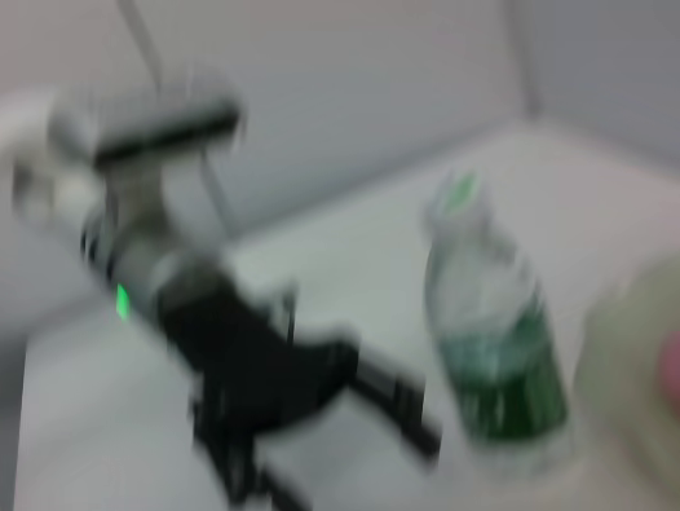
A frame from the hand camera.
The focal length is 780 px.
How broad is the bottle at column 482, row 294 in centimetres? 5.7 cm
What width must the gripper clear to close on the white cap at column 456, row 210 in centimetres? 3.0 cm
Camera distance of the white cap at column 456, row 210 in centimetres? 36.1 cm
